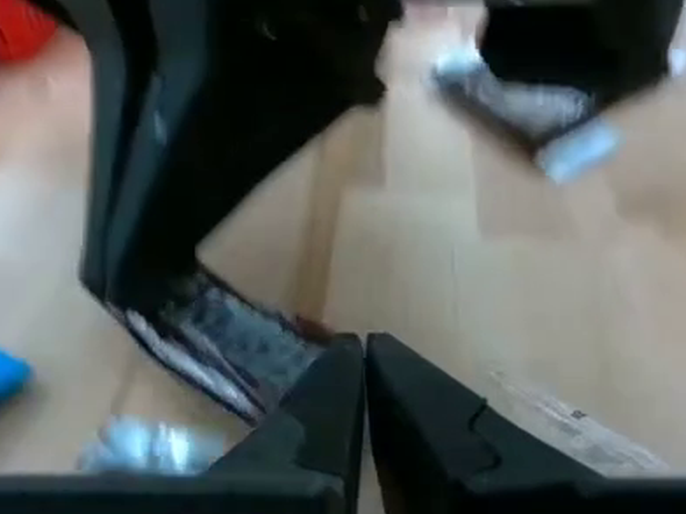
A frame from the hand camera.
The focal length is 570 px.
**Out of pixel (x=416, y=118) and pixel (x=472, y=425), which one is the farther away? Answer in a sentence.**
Measured from the camera, the farther of pixel (x=416, y=118) and pixel (x=472, y=425) is pixel (x=416, y=118).

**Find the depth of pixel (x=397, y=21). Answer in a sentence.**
Pixel (x=397, y=21) has a depth from the camera of 13.3 cm.

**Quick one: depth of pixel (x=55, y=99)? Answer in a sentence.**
From where the picture was taken, pixel (x=55, y=99) is about 23.8 cm away.

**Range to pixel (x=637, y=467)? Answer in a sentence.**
From the viewpoint of this photo, pixel (x=637, y=467) is 12.3 cm away.

